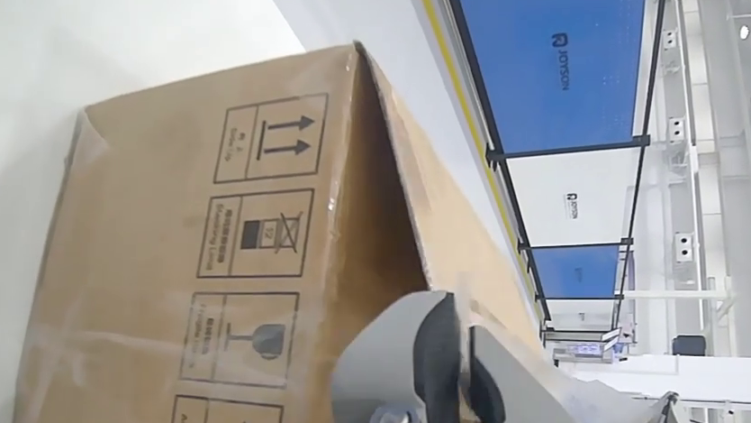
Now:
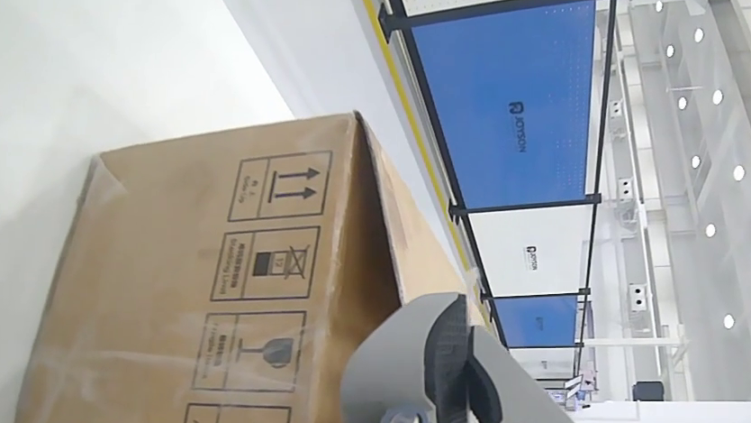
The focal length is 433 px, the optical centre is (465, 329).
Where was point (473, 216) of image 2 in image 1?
[511, 161]
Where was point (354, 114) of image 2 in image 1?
[355, 46]
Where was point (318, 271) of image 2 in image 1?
[312, 244]
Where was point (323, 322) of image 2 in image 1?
[318, 305]
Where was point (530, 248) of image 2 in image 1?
[571, 195]
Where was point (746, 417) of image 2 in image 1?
out of view
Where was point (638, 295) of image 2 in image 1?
[684, 245]
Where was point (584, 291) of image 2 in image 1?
[627, 241]
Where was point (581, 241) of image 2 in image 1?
[625, 187]
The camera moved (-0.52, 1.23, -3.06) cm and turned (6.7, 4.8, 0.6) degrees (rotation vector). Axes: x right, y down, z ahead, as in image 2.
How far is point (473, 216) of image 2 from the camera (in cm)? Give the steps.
Same point in image 1: (511, 161)
Lens distortion: small
Without the rotation = (511, 161) rotated by (-6.7, -4.8, -0.6) degrees = (472, 217)
Shift in x = 472 − 473 = -1 px, too small to triangulate
Depth ≈ 348.7 cm
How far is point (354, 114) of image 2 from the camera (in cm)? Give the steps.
Same point in image 1: (355, 46)
Lens distortion: too large to triangulate
Depth ≈ 19.9 cm
